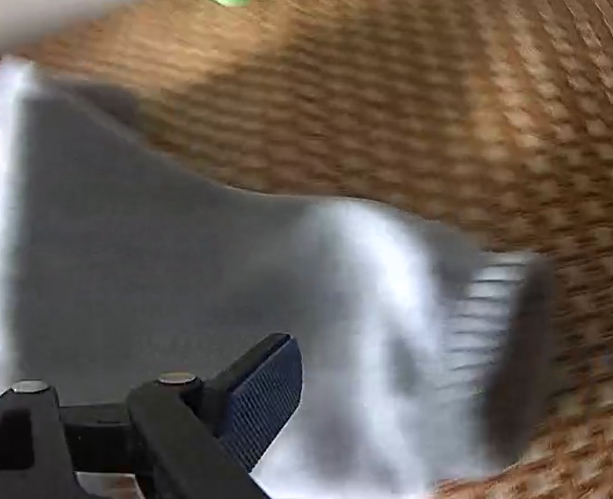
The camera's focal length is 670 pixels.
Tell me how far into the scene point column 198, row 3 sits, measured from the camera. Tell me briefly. It's about 20.2 in away.
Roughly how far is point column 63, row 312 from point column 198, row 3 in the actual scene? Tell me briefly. That's roughly 11.8 in.
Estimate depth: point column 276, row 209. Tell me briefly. It's roughly 12.9 in from the lens.
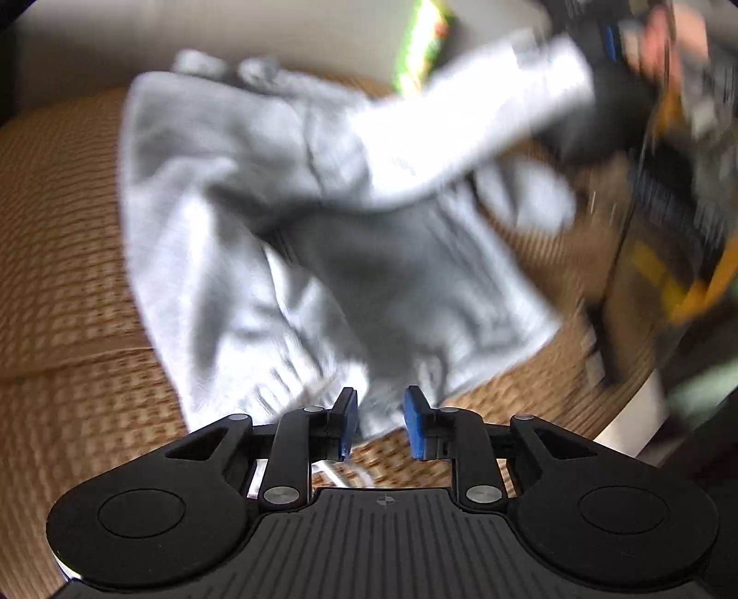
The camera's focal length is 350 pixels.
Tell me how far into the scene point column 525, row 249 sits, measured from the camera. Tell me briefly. It's about 17.7 in away.
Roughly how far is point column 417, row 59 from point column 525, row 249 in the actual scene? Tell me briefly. That's roughly 17.8 in.
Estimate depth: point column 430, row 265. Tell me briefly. It's roughly 13.6 in from the lens.
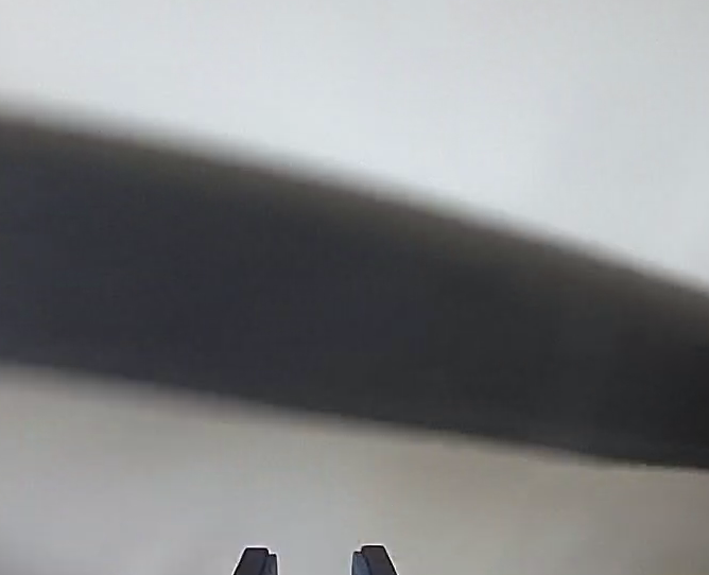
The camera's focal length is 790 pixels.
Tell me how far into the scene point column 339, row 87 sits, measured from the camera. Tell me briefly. It's about 18.6 in away.
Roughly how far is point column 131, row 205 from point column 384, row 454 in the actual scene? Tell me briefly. That's roughly 9.3 in.
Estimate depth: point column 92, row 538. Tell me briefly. It's roughly 19.3 in from the lens.
